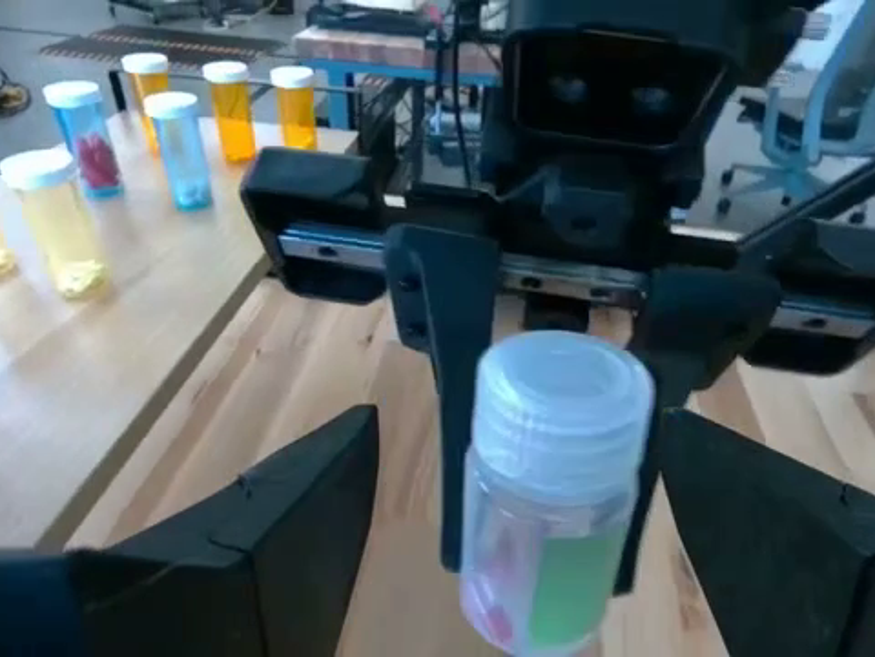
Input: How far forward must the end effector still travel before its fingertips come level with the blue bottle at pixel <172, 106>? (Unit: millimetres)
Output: Around 240 millimetres
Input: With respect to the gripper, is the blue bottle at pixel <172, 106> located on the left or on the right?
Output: Left
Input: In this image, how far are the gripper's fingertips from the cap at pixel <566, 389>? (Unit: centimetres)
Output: Around 1.2 centimetres
